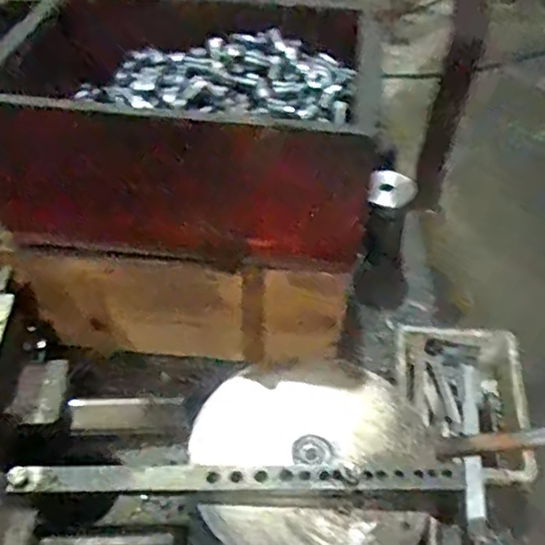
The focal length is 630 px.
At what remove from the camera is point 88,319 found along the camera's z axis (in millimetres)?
697

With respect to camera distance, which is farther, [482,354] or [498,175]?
[498,175]

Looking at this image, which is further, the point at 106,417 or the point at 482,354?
the point at 482,354

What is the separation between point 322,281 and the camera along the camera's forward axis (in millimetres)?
617

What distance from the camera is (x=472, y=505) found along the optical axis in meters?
0.539

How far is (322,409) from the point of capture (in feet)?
1.731

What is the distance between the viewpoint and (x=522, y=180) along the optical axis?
1.609m

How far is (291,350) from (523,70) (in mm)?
1327

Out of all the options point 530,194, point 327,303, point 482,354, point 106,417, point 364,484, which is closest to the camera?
point 364,484

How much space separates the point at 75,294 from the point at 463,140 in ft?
4.049

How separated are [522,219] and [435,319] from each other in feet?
3.045

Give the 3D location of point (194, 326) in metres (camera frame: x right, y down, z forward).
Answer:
(-0.086, 0.060, 0.689)

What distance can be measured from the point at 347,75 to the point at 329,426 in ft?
1.130

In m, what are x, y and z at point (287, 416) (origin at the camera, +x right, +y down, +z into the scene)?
(0.013, 0.121, 0.525)

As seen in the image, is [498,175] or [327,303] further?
[498,175]

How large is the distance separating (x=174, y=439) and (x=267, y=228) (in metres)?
0.212

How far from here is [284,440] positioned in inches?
20.11

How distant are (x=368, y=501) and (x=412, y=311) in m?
0.372

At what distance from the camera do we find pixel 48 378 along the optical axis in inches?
20.88

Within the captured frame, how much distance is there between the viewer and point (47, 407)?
0.515 metres

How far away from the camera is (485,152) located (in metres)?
1.609

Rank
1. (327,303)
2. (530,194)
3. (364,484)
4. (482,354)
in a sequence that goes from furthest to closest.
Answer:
(530,194), (482,354), (327,303), (364,484)

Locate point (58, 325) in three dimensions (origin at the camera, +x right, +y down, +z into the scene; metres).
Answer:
(-0.239, 0.059, 0.692)
